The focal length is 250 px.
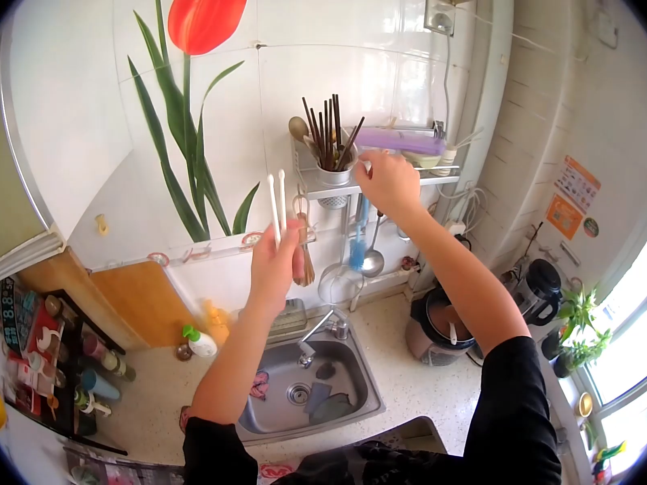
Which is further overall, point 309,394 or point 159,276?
point 309,394

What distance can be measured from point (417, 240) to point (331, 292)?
563 mm

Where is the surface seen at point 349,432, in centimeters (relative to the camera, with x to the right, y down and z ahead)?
(8.6, 63.6, 65.1)

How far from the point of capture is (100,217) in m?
0.451

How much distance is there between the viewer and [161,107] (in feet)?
1.202

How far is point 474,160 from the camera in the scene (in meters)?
0.639

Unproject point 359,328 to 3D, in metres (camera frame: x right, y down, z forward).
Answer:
(0.147, 0.353, 0.982)

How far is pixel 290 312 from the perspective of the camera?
94.2 cm

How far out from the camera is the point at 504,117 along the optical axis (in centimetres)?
60.1

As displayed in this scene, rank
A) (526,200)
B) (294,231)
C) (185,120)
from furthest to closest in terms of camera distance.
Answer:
(526,200) → (185,120) → (294,231)

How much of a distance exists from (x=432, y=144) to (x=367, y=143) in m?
0.172

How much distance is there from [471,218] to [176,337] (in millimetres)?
1215

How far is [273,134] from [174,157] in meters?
0.226

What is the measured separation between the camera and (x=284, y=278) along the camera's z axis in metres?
0.345

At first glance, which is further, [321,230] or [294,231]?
[321,230]

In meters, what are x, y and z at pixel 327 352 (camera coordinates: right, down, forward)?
(0.018, 0.474, 1.001)

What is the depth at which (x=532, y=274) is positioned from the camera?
603 millimetres

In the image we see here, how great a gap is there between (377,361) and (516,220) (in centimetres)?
72.4

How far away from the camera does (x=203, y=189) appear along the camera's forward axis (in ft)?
1.723

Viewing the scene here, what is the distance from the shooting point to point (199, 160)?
18.85 inches

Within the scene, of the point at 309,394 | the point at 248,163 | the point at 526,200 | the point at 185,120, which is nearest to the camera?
the point at 185,120

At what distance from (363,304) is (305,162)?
2.408ft

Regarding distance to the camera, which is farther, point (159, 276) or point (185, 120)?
point (159, 276)
